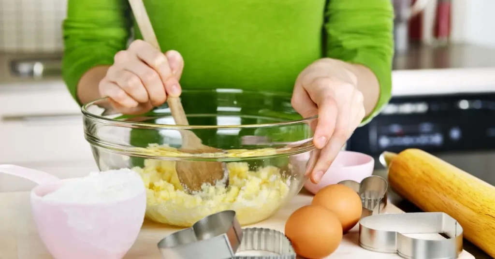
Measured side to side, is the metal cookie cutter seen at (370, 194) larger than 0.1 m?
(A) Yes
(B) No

(B) No

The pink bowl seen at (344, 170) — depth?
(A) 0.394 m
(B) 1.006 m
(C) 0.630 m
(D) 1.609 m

(B) 1.006 m

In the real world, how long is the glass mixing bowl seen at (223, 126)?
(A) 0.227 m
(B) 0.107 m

(A) 0.227 m

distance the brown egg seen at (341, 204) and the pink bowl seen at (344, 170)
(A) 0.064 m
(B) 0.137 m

(B) 0.137 m

